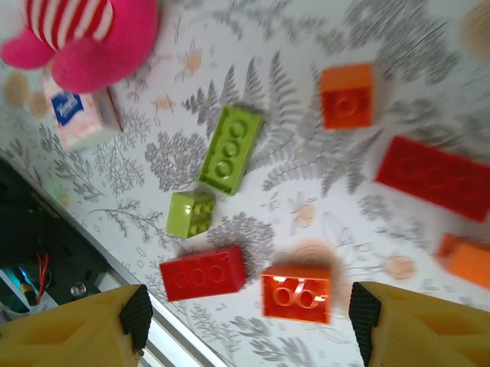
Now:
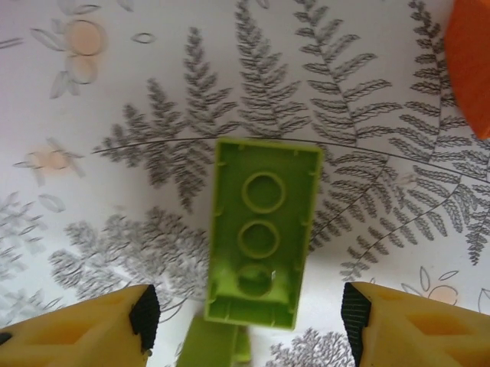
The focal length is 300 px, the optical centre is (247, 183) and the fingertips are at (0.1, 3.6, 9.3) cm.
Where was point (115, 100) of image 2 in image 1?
[196, 85]
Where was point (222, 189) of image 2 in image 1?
[220, 127]
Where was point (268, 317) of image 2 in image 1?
[222, 188]
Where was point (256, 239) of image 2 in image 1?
[228, 150]
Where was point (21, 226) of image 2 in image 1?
[141, 128]
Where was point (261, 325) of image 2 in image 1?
[218, 192]
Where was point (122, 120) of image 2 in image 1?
[196, 94]
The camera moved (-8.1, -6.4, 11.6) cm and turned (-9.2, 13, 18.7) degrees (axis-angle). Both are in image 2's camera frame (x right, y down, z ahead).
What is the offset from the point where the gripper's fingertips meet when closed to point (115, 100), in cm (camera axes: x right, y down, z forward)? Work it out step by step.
In image 1: (196, 85)
Lens distortion: small
Corrected for the turn = (196, 85) rotated by (9.2, -13, -18.7) degrees = (74, 56)
Disparity in y = 56 − 100 = -44 px
Pixels from centre = 56 − 183 = -127 px
Depth = (focal length × move down − pixels from centre × move ahead) ÷ disparity = (300 × (-6.4) − (-127) × 11.6) ÷ (-44) = (-1920 − (-1473.2)) ÷ (-44) = -446.8 ÷ (-44) = 10.2 cm
Right of the camera = (x − centre x) × depth ÷ focal length = (115 − 247) × 10.2 ÷ 300 = -4.5 cm
Down from the camera = (y − centre y) × depth ÷ focal length = (100 − 183) × 10.2 ÷ 300 = -2.8 cm
Offset = (right, down, depth) − fingertips = (-4.5, -2.8, 10.2) − (0.1, 3.6, 9.3) = (-4.6, -6.4, 0.9) cm
Between the fingers? no
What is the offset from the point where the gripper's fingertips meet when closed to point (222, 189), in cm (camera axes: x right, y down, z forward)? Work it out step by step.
In image 1: (220, 127)
Lens distortion: small
Corrected for the turn = (220, 127) rotated by (9.2, -13, -18.7) degrees = (120, 96)
Disparity in x = 120 − 222 = -102 px
Pixels from centre = 120 − 247 = -127 px
Depth = (focal length × move right − pixels from centre × move ahead) ÷ disparity = (300 × (-8.1) − (-127) × 11.6) ÷ (-102) = (-2430 − (-1473.2)) ÷ (-102) = -956.8 ÷ (-102) = 9.4 cm
Right of the camera = (x − centre x) × depth ÷ focal length = (222 − 247) × 9.4 ÷ 300 = -0.8 cm
Down from the camera = (y − centre y) × depth ÷ focal length = (189 − 183) × 9.4 ÷ 300 = 0.2 cm
Offset = (right, down, depth) − fingertips = (-0.8, 0.2, 9.4) − (0.1, 3.6, 9.3) = (-0.9, -3.4, 0.1) cm
Between the fingers? no
